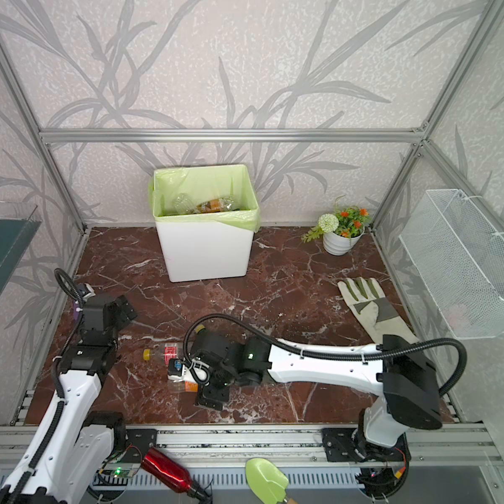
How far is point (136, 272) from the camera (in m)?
1.094
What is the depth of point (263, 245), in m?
1.182
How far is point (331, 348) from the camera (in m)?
0.502
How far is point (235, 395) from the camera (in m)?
0.830
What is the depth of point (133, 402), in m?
0.820
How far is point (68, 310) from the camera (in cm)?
100.0
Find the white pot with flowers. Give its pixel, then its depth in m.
(338, 230), 1.047 m
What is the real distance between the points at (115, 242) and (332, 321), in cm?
82.5
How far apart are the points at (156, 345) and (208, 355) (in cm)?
37.0
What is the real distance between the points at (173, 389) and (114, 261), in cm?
52.4
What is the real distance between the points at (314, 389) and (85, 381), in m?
0.604
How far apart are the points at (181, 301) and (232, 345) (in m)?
0.440
